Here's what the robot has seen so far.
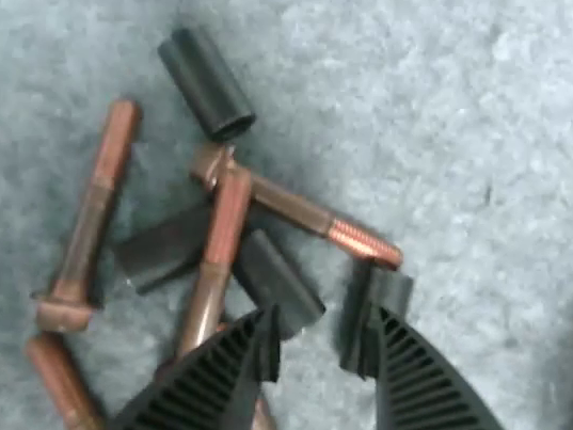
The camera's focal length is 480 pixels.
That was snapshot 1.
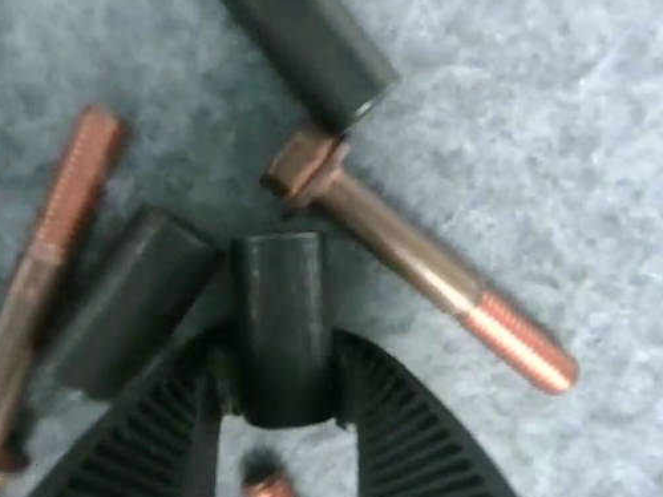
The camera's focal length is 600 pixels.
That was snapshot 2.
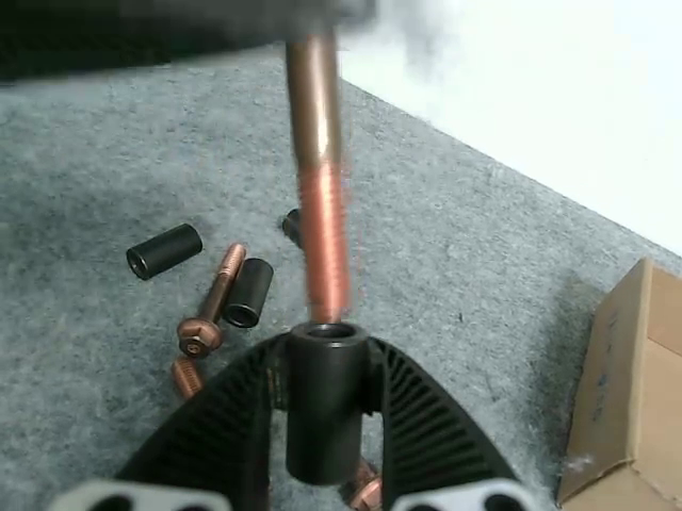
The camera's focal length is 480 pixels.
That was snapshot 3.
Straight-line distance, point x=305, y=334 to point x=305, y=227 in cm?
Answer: 3.9 centimetres
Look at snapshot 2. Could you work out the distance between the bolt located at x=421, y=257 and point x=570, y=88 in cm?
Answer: 5.3 centimetres
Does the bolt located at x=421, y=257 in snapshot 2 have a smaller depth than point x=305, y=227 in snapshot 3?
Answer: no
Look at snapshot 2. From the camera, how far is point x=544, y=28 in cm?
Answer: 13.6 centimetres
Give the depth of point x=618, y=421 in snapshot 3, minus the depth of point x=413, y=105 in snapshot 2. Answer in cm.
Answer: 7.0 centimetres
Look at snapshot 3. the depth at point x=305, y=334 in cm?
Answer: 12.0 centimetres
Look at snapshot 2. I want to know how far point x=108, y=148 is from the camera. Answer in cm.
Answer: 11.6 centimetres
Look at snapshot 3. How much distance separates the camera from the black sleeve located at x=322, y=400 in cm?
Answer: 11.3 centimetres
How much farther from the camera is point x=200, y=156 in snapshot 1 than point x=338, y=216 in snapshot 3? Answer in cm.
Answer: 6.4 centimetres
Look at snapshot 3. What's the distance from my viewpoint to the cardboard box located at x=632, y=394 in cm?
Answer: 20.5 centimetres
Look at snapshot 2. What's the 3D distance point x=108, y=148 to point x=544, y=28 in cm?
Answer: 9.9 centimetres
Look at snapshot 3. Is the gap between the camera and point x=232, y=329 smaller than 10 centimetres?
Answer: no
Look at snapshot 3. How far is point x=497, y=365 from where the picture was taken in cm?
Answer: 26.5 centimetres
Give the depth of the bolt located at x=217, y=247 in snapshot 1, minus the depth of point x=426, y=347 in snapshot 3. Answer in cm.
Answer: -12.0 centimetres
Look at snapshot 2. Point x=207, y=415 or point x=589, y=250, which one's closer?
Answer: point x=207, y=415
